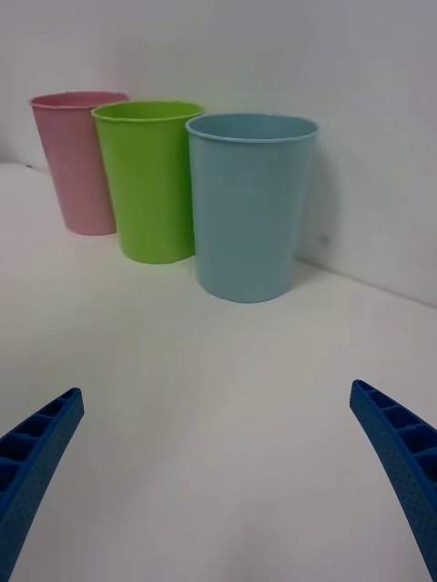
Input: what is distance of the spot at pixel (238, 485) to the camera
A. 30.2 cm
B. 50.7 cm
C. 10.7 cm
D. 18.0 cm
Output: A
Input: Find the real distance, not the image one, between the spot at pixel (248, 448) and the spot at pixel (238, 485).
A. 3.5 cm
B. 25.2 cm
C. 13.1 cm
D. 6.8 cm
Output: A
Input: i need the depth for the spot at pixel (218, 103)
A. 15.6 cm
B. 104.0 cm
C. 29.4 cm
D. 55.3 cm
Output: D
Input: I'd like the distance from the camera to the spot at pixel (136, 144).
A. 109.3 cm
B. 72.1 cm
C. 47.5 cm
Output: C
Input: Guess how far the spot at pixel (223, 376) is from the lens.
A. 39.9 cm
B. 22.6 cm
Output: A
